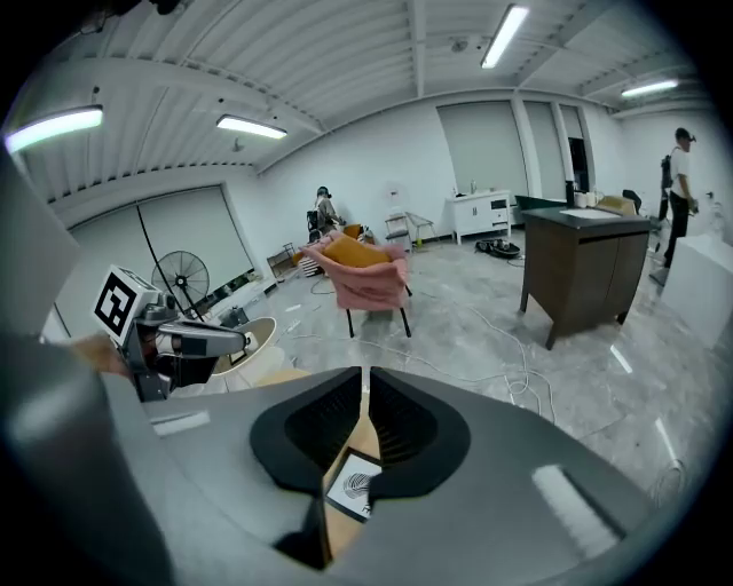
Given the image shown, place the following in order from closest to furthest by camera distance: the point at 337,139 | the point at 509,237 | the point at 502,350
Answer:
the point at 502,350
the point at 509,237
the point at 337,139

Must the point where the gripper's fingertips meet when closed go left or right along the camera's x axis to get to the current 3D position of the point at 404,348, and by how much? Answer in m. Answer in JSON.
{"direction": "right", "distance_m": 0.286}

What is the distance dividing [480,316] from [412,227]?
7.710 ft

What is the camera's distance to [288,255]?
166.11 inches

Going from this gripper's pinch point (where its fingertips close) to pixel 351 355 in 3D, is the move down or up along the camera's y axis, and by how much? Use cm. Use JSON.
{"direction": "down", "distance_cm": 47.8}

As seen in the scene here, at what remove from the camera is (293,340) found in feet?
5.590

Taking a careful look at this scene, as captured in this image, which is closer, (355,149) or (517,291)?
(517,291)

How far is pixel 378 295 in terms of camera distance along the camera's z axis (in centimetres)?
124.5

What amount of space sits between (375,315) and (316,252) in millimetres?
841

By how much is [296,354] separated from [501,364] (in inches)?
63.07

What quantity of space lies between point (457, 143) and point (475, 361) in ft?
11.676

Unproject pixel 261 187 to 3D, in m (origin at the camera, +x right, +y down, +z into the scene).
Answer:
(-2.563, -2.461, 3.506)

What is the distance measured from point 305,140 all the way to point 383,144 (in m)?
1.569

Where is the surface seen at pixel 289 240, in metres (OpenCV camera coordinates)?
(-1.955, -1.182, 4.087)

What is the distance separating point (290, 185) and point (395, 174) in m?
2.333

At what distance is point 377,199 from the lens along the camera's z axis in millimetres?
3187

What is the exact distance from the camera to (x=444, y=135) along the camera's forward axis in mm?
2349

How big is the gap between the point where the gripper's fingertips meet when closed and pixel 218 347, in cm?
16.6

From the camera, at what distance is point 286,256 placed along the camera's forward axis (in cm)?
421.2

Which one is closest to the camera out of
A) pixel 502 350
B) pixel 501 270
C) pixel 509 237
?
pixel 502 350

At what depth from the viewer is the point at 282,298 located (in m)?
2.997

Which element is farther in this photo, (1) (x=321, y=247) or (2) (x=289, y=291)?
(2) (x=289, y=291)

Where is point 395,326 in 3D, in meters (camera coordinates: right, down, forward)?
(0.249, 0.336, 1.450)

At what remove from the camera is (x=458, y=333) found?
115.5 cm

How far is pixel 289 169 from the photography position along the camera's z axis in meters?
3.233

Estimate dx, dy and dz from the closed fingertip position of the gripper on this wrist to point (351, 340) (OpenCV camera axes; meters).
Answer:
(-0.128, 0.408, 1.358)

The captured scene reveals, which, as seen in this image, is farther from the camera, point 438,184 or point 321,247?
point 438,184
